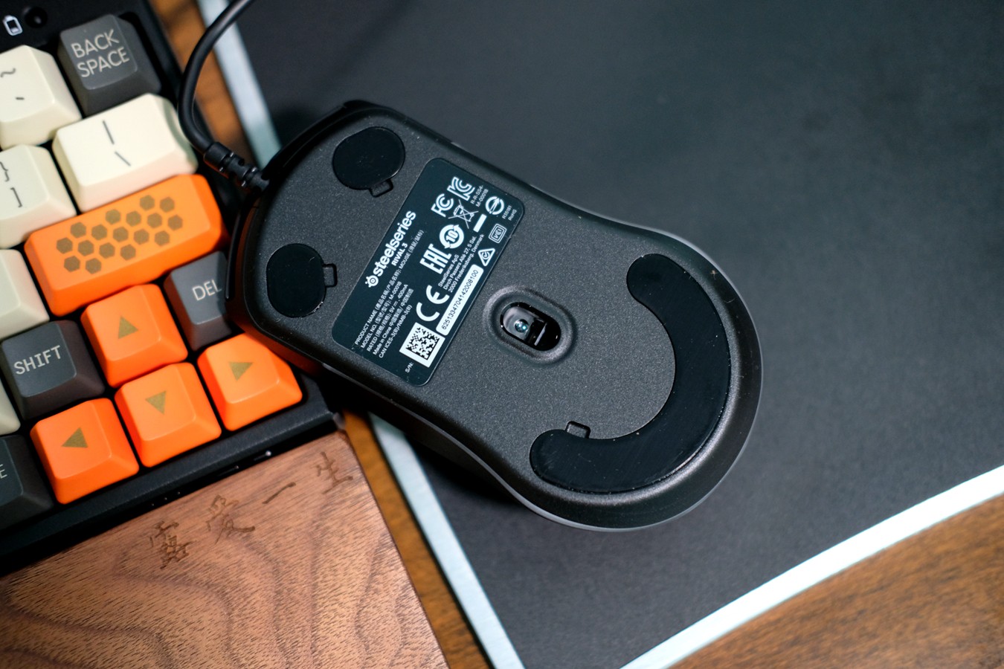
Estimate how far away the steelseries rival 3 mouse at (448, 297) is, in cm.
32.7
